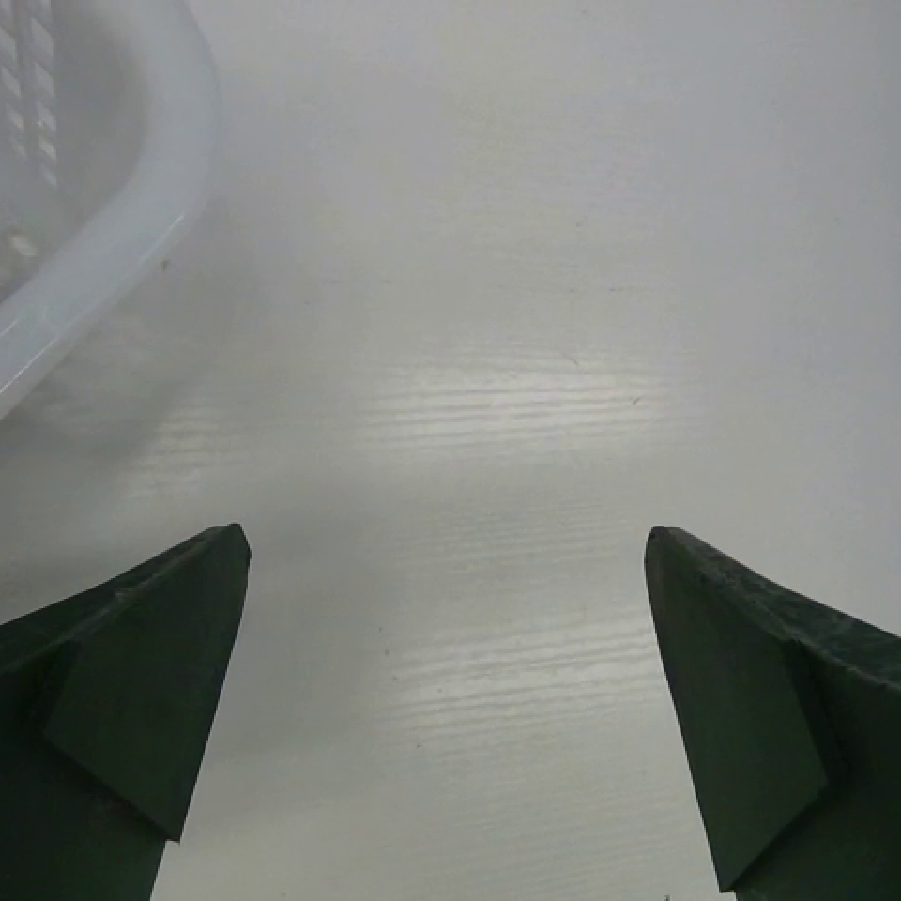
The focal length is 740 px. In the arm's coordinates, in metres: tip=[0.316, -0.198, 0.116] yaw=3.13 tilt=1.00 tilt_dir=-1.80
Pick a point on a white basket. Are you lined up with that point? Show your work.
White basket: pixel (49, 126)
Where the gripper would land, going straight down: (358, 532)
Error right in the picture ≈ -0.087 m
Error up in the picture ≈ 0.102 m
Picture right, in the arm's axes = (cos(yaw), sin(yaw)) = (cos(3.13), sin(3.13)) = (-1.000, 0.012)
Picture up, in the arm's axes = (-sin(yaw), cos(yaw)) = (-0.012, -1.000)
Move = error right × picture right + error up × picture up = -0.087 × (-1.000, 0.012) + 0.102 × (-0.012, -1.000) = (0.086, -0.103) m
Target = tip + move = (0.316, -0.198) + (0.086, -0.103) = (0.402, -0.301) m
Distance to move = √(0.086² + (-0.103)²) = 0.134 m
Lined up (within 0.02 m)? 0.134 ≥ 0.02, so no
